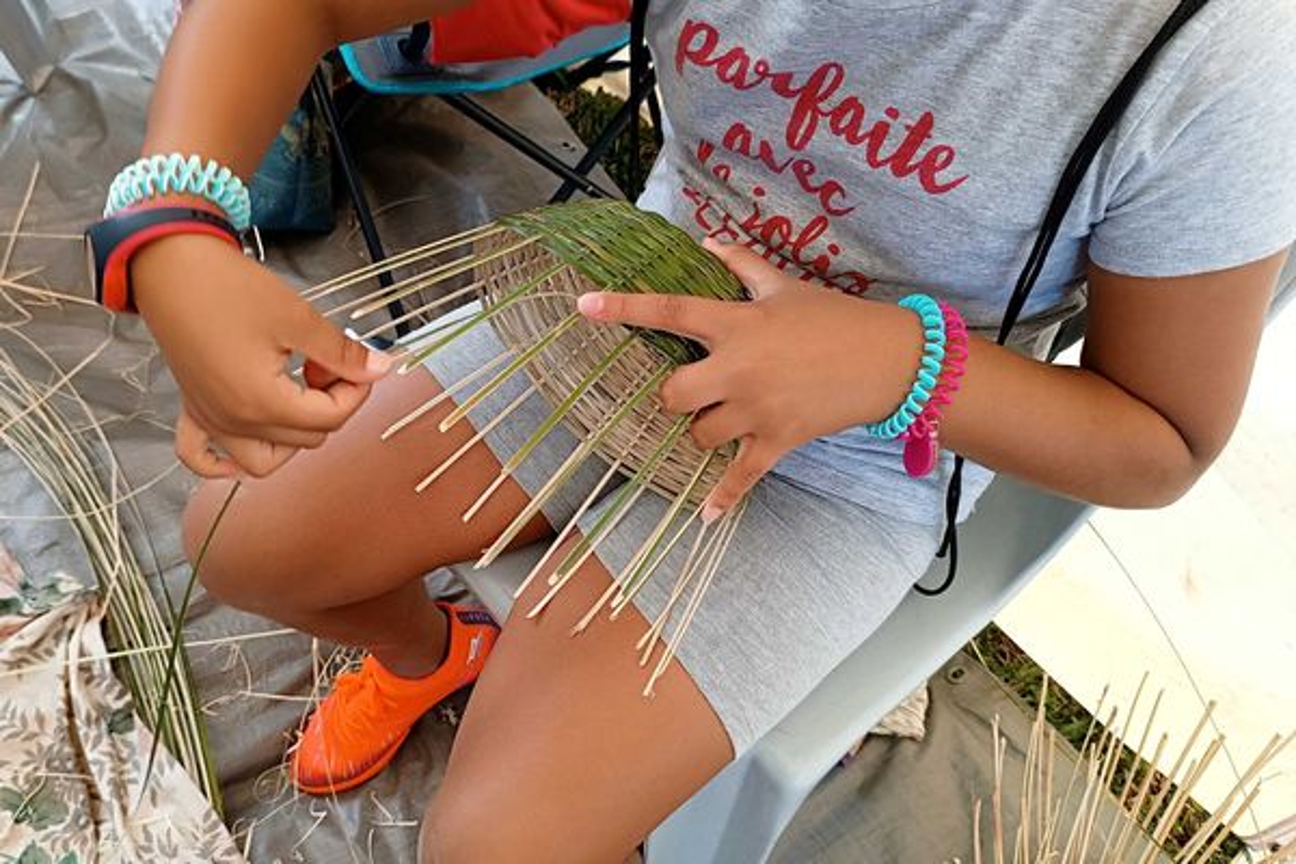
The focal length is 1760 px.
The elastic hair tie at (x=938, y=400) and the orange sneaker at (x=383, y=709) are 20.7 inches apart.
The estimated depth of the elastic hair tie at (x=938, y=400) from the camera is 34.2 inches.
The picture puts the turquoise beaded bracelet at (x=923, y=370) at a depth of 33.9 inches.
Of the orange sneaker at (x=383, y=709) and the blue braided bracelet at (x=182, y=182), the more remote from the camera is the orange sneaker.
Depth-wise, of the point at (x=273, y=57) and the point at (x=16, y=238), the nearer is the point at (x=273, y=57).
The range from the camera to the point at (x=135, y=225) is 31.8 inches.
